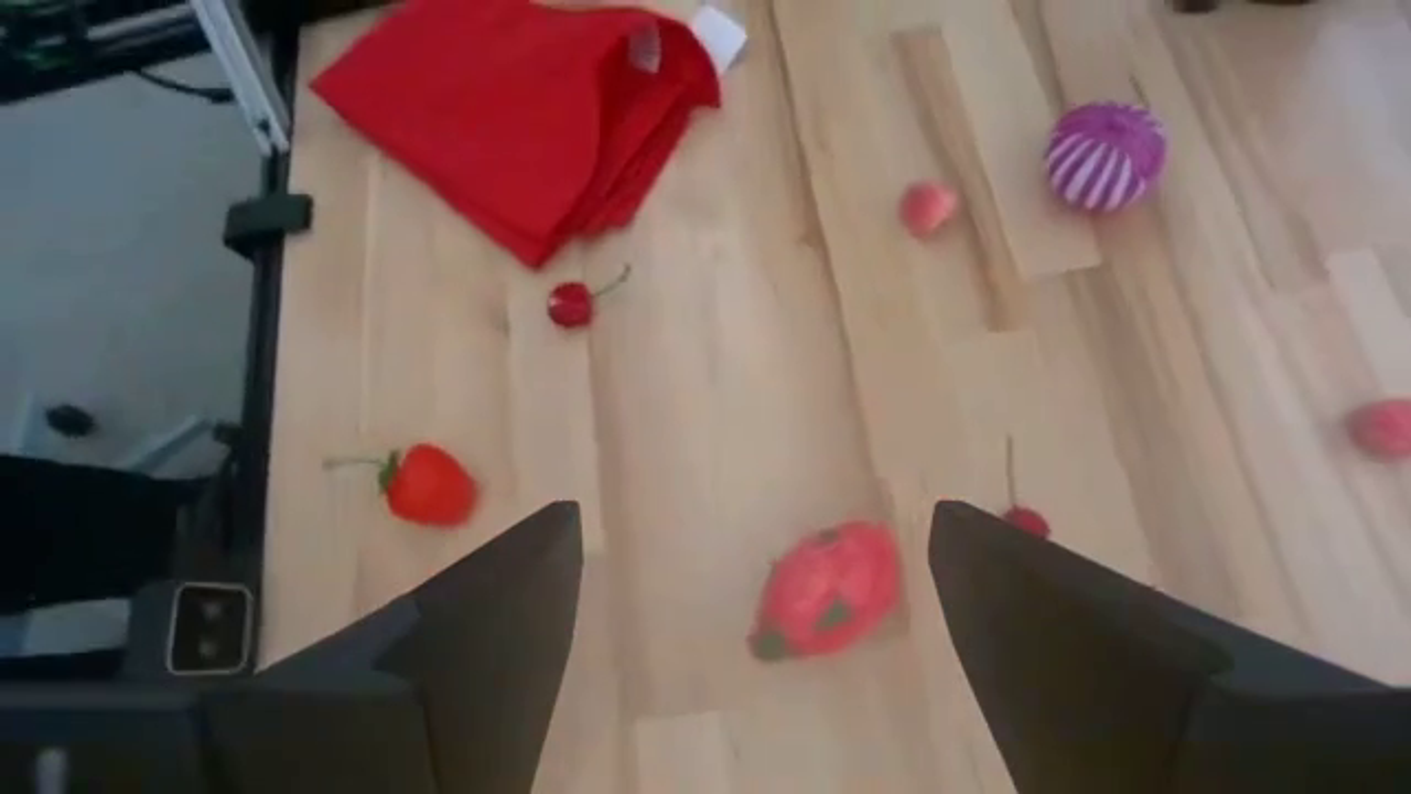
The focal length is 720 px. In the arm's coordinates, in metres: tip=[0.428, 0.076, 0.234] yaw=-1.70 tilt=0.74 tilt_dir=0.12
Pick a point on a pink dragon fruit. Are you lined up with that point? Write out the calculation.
Pink dragon fruit: at (830, 589)
Where the gripper would land if it went straight down: (829, 610)
Offset right in the image ≈ 0.001 m
Offset up in the image ≈ 0.008 m
Image right, in the arm's axes = (cos(yaw), sin(yaw)) = (cos(-1.70), sin(-1.70)) = (-0.129, -0.992)
Image up, in the arm's axes = (-sin(yaw), cos(yaw)) = (0.992, -0.129)
Move = offset right * image right + offset up * image up = 0.001 * (-0.129, -0.992) + 0.008 * (0.992, -0.129) = (0.008, -0.002) m
New position = tip + move = (0.428, 0.076) + (0.008, -0.002) = (0.436, 0.074) m
Length of the move = sqrt(0.008^2 + (-0.002)^2) = 0.008 m
Lined up (within 0.02 m)? 0.008 < 0.02, so yes
